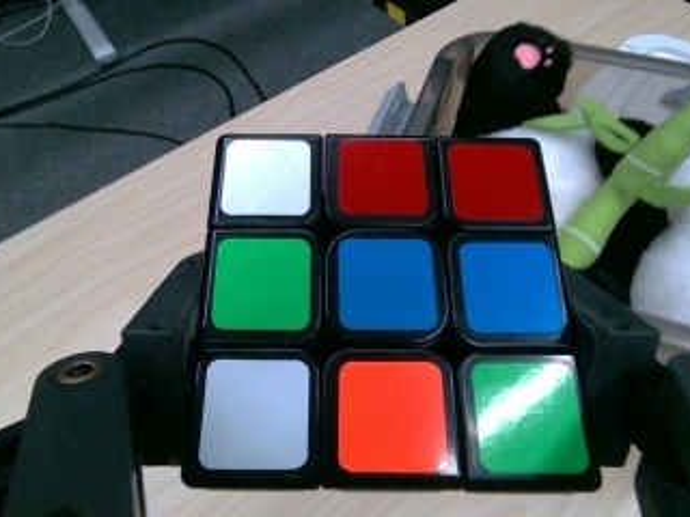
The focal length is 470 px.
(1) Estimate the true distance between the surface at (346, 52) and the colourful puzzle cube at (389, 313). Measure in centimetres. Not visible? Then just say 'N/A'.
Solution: 157.7
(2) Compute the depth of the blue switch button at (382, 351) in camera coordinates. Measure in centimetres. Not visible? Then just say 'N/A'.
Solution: N/A
